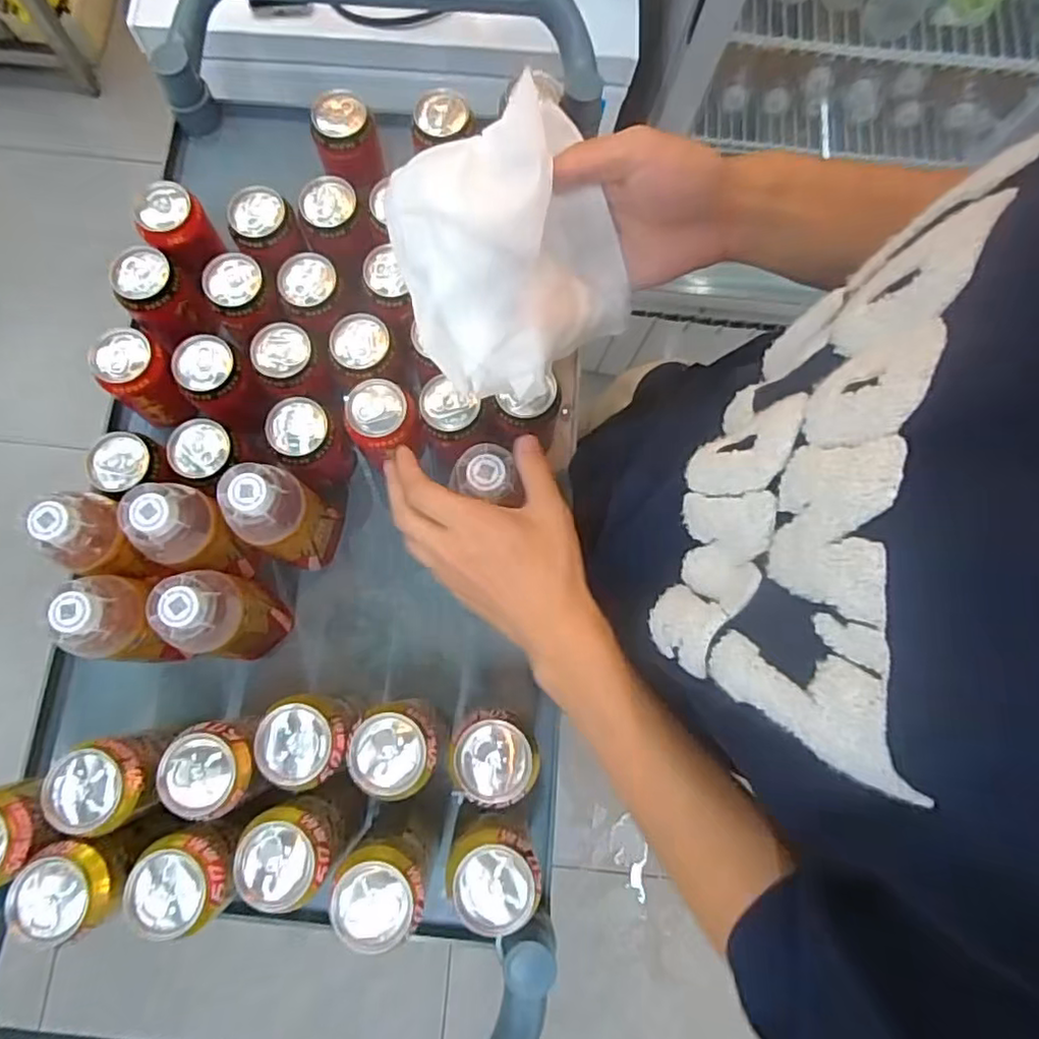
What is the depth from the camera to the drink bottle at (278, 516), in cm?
56.7
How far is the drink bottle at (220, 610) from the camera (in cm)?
54.3
